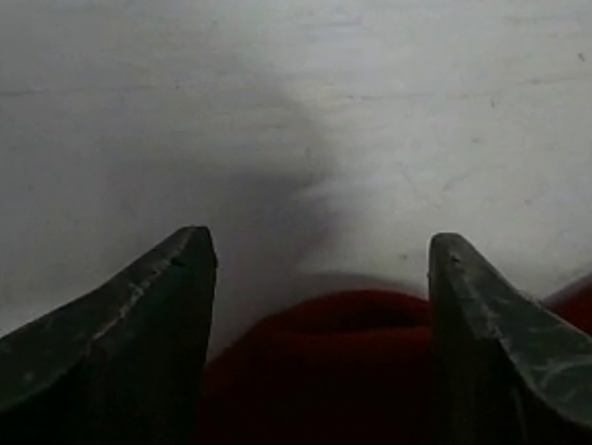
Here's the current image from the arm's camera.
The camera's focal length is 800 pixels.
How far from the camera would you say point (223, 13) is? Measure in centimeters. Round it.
14 centimeters

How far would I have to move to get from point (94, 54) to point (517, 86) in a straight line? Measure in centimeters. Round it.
9 centimeters

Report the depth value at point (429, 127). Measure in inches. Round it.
7 inches

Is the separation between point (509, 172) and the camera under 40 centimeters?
yes

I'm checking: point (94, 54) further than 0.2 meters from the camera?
no

